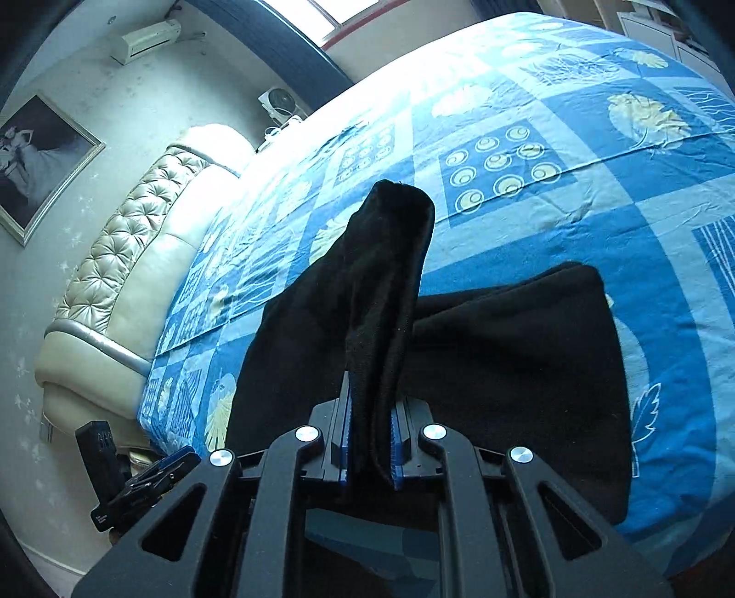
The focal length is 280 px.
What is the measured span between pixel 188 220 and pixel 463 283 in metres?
1.435

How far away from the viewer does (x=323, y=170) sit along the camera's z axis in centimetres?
58.5

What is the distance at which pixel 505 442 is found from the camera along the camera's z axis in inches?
4.85

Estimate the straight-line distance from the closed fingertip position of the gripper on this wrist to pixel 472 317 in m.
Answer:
0.072

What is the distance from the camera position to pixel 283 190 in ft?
2.330

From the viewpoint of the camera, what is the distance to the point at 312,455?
6.9 centimetres

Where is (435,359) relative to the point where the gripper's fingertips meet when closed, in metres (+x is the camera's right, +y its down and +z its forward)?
(0.039, -0.005, 0.040)

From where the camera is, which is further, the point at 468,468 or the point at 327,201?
the point at 327,201

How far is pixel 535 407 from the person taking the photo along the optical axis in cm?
12.2

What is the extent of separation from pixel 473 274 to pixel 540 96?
32.0 centimetres

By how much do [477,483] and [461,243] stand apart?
224 millimetres

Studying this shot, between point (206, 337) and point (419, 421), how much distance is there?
2.023 ft

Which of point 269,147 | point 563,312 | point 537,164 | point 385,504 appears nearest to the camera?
point 563,312

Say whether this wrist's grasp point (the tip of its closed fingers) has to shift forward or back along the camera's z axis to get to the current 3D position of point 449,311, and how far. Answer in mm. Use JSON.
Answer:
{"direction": "forward", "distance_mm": 42}

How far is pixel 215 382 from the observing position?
1.391 feet

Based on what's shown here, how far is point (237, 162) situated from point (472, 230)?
1.734m

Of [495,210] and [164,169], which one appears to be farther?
[164,169]

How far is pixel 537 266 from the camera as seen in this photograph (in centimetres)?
18.6

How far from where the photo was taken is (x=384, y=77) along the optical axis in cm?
81.3

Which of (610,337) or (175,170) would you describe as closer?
(610,337)

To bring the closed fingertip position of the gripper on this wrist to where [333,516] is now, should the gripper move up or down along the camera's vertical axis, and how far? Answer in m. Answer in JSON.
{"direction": "down", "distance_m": 0.129}

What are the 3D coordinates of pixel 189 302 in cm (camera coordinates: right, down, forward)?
(-63.8, -2.4, 84.1)

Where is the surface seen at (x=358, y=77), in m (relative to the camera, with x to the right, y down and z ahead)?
(-0.131, -2.263, 2.053)

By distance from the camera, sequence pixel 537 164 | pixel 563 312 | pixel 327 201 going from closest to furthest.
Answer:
1. pixel 563 312
2. pixel 537 164
3. pixel 327 201

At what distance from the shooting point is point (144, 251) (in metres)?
0.968

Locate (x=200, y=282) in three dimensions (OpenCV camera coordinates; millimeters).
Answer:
(-612, -97, 870)

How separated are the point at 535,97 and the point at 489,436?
43.2 cm
